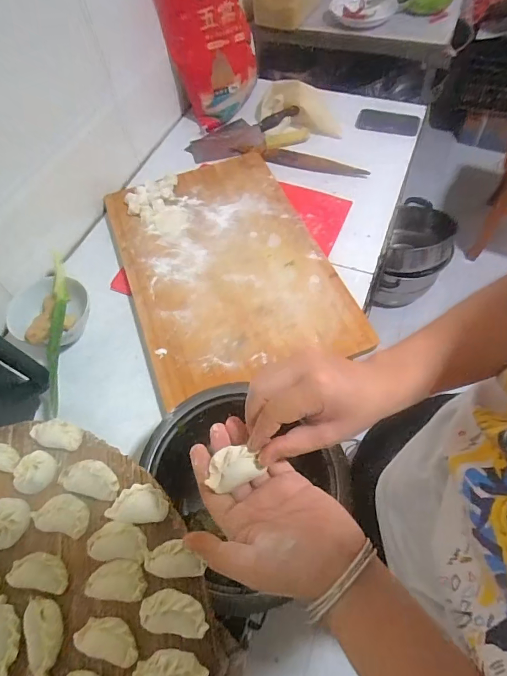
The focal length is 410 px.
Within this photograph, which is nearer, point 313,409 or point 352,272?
point 313,409

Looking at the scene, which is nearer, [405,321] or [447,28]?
[447,28]

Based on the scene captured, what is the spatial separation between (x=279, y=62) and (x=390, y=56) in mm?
368

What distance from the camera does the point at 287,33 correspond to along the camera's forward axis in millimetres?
1310

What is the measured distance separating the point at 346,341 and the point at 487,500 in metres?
0.45

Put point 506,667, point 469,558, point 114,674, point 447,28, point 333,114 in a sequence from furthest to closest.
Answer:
point 447,28 > point 333,114 > point 114,674 > point 469,558 > point 506,667

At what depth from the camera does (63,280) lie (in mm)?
732

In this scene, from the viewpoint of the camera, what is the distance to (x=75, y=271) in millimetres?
785

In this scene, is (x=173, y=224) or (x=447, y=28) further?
(x=447, y=28)

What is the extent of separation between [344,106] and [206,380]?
861 mm

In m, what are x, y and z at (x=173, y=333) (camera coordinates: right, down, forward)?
(-0.140, -0.007, 0.719)

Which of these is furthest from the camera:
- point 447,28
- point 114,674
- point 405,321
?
point 405,321

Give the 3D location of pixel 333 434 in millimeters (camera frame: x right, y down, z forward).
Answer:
(60, 72, 309)

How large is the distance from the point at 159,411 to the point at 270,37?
4.391 ft

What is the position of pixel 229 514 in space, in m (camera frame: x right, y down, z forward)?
(-0.018, 0.131, 0.306)

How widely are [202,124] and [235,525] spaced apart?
3.529 feet

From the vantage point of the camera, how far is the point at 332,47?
1.28 m

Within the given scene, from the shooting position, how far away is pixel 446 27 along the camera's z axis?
1.25 m

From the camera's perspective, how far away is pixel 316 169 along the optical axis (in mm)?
990

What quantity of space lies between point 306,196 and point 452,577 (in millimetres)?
799

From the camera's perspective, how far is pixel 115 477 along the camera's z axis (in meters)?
0.44

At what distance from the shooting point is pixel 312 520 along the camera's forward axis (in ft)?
0.94

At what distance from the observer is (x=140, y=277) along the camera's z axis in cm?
78.7
